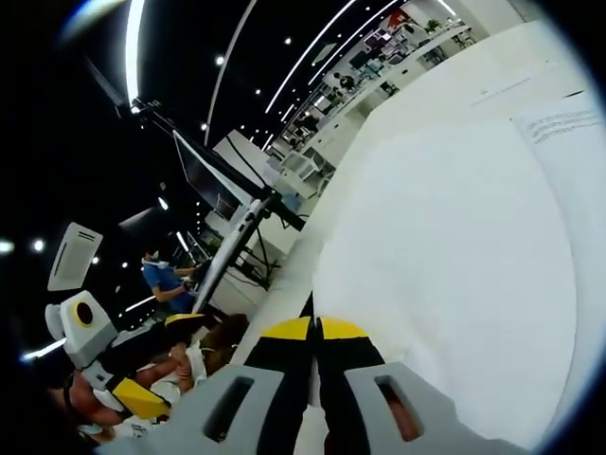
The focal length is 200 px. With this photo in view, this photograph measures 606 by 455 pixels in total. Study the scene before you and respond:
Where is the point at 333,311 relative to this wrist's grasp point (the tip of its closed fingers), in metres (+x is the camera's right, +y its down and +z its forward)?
(0.022, 0.027, 0.087)

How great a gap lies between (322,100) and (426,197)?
18.998ft

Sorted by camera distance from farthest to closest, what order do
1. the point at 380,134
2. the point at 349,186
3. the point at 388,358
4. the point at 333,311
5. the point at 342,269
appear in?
1. the point at 380,134
2. the point at 349,186
3. the point at 342,269
4. the point at 333,311
5. the point at 388,358

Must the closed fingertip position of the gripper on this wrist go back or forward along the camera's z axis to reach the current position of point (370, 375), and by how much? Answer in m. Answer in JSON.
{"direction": "back", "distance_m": 0.069}

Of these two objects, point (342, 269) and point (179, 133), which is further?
point (179, 133)

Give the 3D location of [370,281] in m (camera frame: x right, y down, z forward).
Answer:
(0.062, 0.050, 0.197)

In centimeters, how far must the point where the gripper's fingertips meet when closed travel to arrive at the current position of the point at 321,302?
12.2

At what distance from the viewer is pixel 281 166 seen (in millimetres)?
3326

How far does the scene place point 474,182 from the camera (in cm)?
14.0

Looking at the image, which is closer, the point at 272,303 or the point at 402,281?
the point at 402,281

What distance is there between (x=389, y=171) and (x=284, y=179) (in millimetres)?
3311

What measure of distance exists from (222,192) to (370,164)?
1.076 ft

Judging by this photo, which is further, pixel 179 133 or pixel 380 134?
pixel 380 134

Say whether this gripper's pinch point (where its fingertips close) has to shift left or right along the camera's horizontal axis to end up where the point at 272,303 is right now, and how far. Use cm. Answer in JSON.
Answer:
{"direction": "left", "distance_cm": 7.7}

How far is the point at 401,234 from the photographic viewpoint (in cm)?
20.0

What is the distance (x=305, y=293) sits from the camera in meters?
0.290

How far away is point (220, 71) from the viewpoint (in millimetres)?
2063

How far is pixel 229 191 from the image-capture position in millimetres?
367

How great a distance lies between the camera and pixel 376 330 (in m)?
0.147

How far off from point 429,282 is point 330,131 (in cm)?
263.9

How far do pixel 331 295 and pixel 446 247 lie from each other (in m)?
0.146

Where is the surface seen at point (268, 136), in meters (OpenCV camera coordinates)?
(-1.202, -2.761, 5.207)

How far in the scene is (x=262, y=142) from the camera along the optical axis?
5.247 metres

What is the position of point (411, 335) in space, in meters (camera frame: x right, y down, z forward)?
(0.072, 0.073, 0.117)

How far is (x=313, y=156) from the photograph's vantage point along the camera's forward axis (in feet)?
9.703

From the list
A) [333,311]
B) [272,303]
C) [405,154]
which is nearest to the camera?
[333,311]

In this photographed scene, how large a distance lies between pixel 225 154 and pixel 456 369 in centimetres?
490.1
